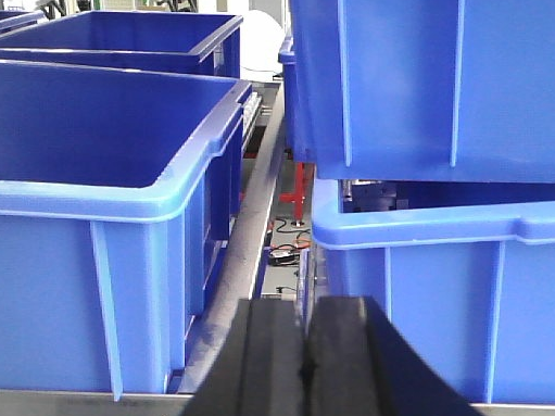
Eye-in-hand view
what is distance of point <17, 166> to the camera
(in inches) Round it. 27 inches
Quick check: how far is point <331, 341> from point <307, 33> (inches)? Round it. 10 inches
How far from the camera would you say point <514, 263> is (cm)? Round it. 32 centimeters
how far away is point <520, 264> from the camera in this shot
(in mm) 315 millimeters
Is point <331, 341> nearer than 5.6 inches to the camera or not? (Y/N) Y
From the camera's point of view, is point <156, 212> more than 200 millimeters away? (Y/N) Y
